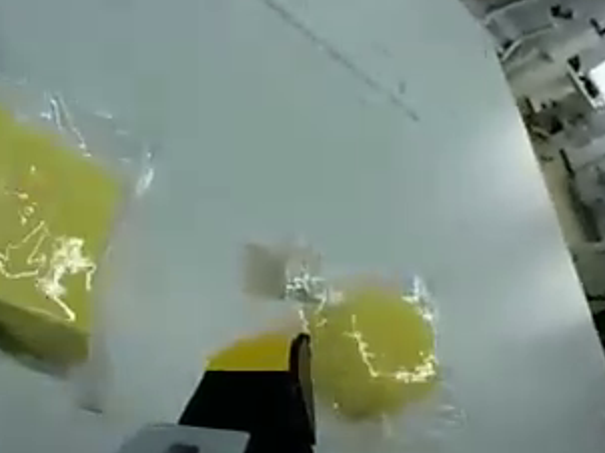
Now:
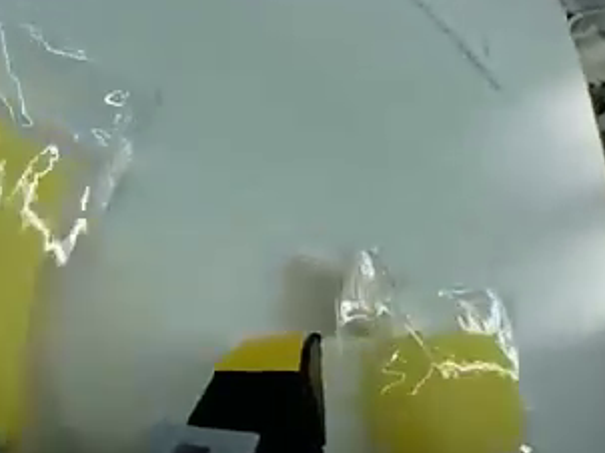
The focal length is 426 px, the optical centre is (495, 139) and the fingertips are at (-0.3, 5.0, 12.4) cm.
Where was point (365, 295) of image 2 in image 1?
[306, 272]
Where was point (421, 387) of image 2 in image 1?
[356, 343]
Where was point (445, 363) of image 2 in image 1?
[372, 320]
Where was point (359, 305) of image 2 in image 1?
[303, 280]
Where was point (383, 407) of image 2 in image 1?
[327, 356]
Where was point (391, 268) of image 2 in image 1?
[322, 249]
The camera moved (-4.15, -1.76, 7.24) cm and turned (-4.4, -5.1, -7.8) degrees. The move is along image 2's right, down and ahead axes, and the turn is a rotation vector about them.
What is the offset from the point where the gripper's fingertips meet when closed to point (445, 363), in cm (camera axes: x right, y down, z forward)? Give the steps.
Same point in image 1: (372, 320)
Lens distortion: noticeable, but triangulation still works here
Without the rotation = (372, 320) rotated by (4.4, 5.1, 7.8) degrees = (395, 264)
Disparity in y = 264 - 363 = -99 px
Pixels from centre = 264 - 139 = 125 px
Depth = (focal length * move down - pixels from centre * move ahead) / disparity = (426 * (-1.76) - 125 * 7.24) / (-99) = (-749.76 - 905) / (-99) = -1654.76 / (-99) = 16.7 cm
Right of the camera ~ -2.2 cm
Down from the camera ~ 9.8 cm
From the fingertips = (right, down, depth) - fingertips = (-2.2, 9.8, 16.7) - (-0.3, 5.0, 12.4) = (-1.9, 4.8, 4.3) cm
Is that point where the fingertips would close? no
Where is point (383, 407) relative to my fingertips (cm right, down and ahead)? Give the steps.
Same point in image 1: (327, 356)
Lens distortion: too large to triangulate
Depth ~ 14.8 cm
Right of the camera ~ -4.7 cm
Down from the camera ~ 11.3 cm
From the fingertips = (right, down, depth) - fingertips = (-4.7, 11.3, 14.8) - (-0.3, 5.0, 12.4) = (-4.4, 6.3, 2.4) cm
Is that point where the fingertips would close? no
